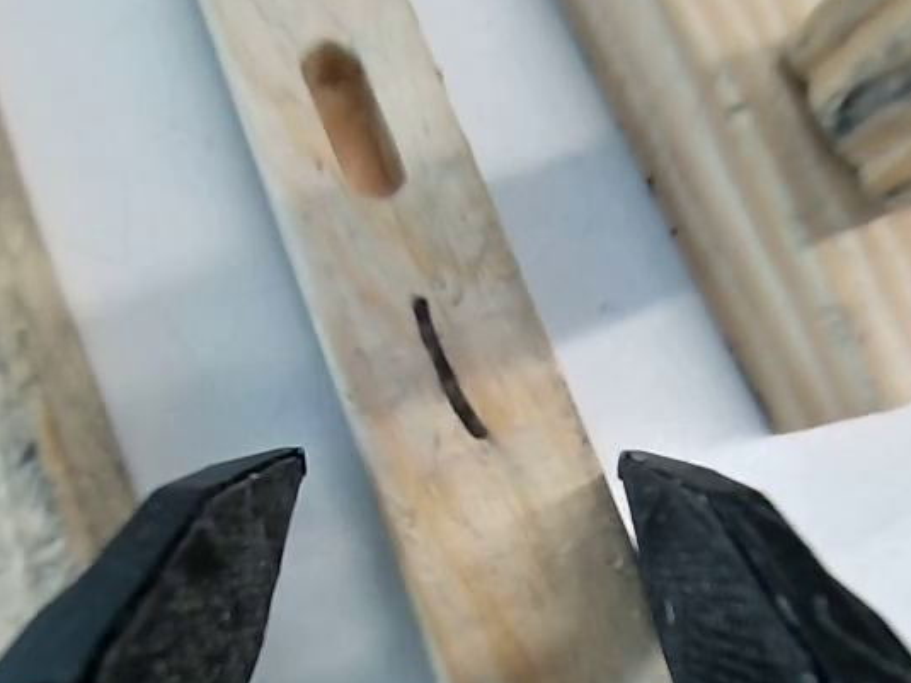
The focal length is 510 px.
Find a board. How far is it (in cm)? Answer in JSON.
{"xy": [513, 549], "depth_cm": 9.3}
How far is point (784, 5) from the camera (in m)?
0.11
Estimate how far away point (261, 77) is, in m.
0.11
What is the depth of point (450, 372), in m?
0.10
